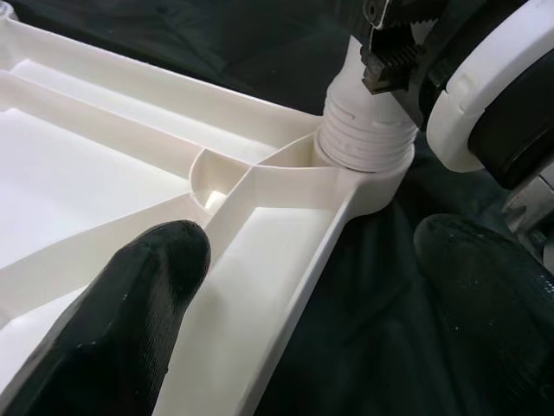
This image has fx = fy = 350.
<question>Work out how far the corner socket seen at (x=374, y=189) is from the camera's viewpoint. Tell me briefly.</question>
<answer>In this image, the depth of the corner socket seen at (x=374, y=189) is roughly 198mm.</answer>
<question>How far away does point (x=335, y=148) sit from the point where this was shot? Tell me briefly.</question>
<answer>From the viewpoint of this photo, point (x=335, y=148) is 186mm away.</answer>
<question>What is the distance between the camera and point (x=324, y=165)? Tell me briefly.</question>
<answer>Point (x=324, y=165) sits 197mm from the camera.</answer>
